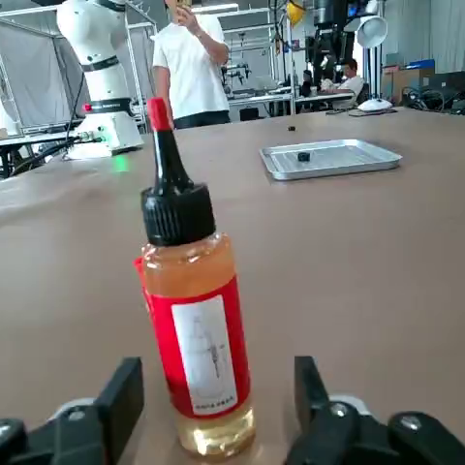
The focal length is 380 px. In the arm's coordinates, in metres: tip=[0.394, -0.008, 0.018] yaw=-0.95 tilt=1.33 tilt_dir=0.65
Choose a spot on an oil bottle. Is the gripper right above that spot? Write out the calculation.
Oil bottle: pixel (193, 338)
Spot straight below the gripper: (227, 408)
Gap right in the picture ≈ -0.004 m
Gap up in the picture ≈ -0.026 m (as if seen from straight overhead; perspective puts the point's pixel above the landing spot)
Picture right, in the arm's axes = (cos(yaw), sin(yaw)) = (cos(-0.95), sin(-0.95)) = (0.582, -0.813)
Picture up, in the arm's axes = (-sin(yaw), cos(yaw)) = (0.813, 0.582)
Move = gap right * picture right + gap up * picture up = -0.004 * (0.582, -0.813) + (-0.026) * (0.813, 0.582) = (-0.023, -0.012) m
New position = tip + move = (0.394, -0.008) + (-0.023, -0.012) = (0.371, -0.020) m
Distance to move = sqrt((-0.023)^2 + (-0.012)^2) = 0.026 m
Lined up (within 0.02 m)? 0.026 >= 0.02, so no
